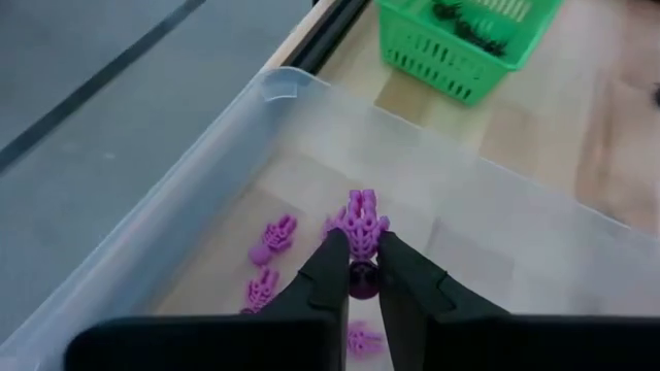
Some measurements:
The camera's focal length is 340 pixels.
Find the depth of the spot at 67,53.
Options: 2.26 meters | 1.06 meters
1.06 meters
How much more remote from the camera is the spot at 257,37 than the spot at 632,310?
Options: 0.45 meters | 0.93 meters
0.93 meters
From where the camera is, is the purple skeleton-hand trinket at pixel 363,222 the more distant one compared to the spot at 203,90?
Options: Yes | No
No
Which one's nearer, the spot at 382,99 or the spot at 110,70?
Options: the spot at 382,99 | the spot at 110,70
the spot at 382,99
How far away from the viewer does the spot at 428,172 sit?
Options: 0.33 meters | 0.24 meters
0.24 meters
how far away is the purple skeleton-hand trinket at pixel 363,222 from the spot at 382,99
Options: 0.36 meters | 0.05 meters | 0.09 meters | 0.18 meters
0.18 meters
